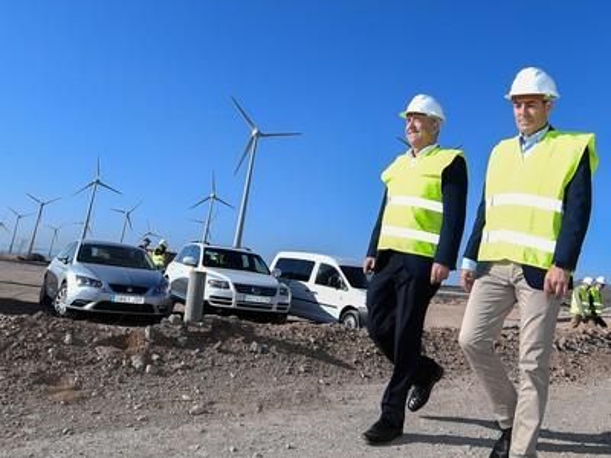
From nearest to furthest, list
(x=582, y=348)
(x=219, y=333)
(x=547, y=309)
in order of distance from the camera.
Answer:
(x=547, y=309), (x=219, y=333), (x=582, y=348)

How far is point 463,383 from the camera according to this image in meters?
6.37

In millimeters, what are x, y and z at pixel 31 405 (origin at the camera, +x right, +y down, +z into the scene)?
(-1792, 1159, 4649)

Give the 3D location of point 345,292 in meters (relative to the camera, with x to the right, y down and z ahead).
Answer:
(0.90, 1.36, 14.22)

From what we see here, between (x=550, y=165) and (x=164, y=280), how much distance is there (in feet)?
28.9

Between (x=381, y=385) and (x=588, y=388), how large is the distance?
7.75 ft

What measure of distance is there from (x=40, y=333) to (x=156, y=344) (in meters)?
0.98

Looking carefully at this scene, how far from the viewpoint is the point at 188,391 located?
522 centimetres

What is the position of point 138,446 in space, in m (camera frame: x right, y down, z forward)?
(-0.90, 1.19, 3.81)

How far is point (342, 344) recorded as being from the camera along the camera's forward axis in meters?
7.28

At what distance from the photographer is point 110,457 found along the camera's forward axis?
11.8 ft

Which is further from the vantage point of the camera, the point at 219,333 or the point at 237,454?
the point at 219,333

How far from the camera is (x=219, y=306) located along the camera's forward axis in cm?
1295

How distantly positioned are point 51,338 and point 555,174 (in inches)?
178

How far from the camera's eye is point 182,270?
14188 mm

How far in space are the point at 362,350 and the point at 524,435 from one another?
406 cm

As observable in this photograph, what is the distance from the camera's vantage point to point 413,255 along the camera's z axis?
4121 millimetres

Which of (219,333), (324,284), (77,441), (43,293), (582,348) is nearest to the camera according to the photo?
(77,441)

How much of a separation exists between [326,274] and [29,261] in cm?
3497

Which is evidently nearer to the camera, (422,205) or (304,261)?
(422,205)

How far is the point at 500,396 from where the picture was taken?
143 inches

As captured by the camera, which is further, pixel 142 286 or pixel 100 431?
pixel 142 286

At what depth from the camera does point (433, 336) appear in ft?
28.8
